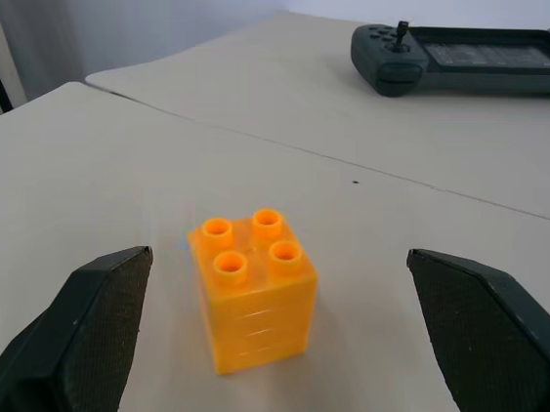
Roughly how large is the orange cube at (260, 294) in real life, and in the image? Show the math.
Actual size ≈ 5.0 cm
Opposite edges: (246, 218), (273, 361)
Apparent size = √((273 − 246)² + (361 − 218)²) = 146 px
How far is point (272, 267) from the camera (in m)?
0.11
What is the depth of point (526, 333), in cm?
6.2
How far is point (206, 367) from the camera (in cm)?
13.0
